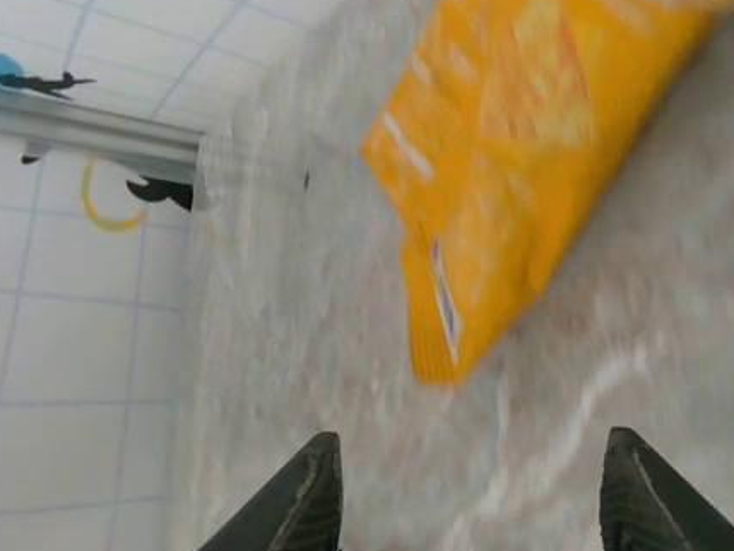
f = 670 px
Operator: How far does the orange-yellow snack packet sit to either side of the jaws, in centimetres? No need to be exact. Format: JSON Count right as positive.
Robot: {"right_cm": 2}
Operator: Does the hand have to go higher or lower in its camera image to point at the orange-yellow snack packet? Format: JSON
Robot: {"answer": "up"}
